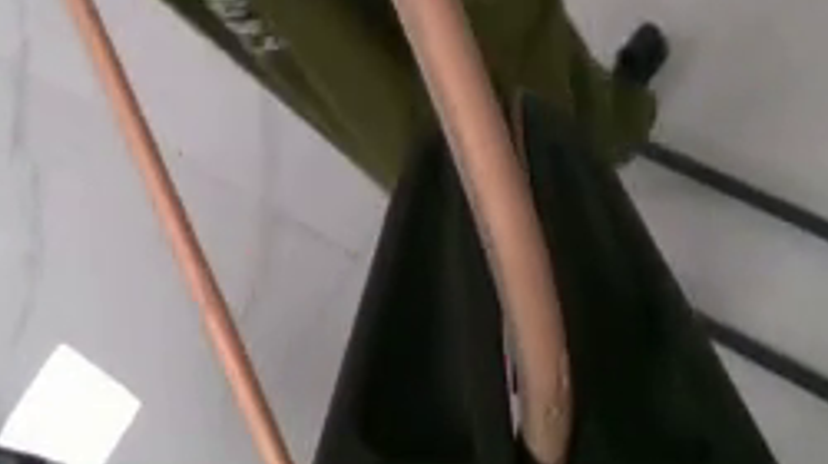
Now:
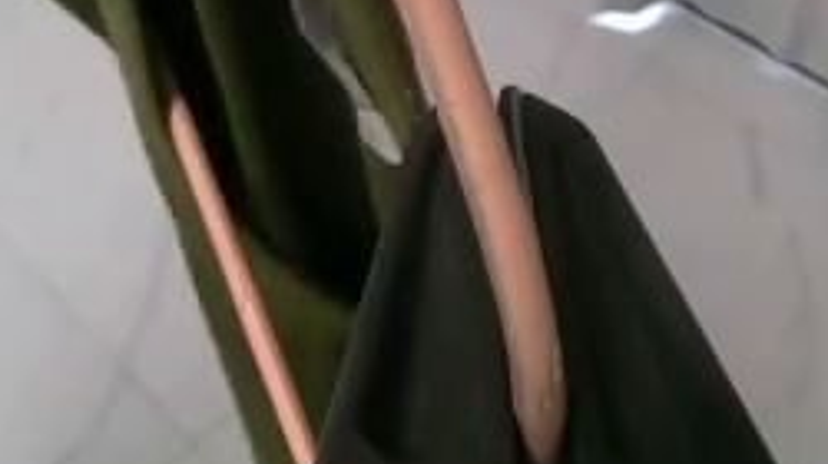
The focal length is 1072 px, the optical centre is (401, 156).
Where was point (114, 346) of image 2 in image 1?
[254, 192]
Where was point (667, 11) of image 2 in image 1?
out of view
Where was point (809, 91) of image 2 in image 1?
out of view
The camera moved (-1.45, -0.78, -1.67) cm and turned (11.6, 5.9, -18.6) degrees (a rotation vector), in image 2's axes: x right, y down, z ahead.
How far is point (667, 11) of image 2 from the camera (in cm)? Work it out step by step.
In image 1: out of view, so can't triangulate
Depth ≈ 156.8 cm
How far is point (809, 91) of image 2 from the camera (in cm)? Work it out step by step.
In image 1: out of view, so can't triangulate
Depth ≈ 145.1 cm
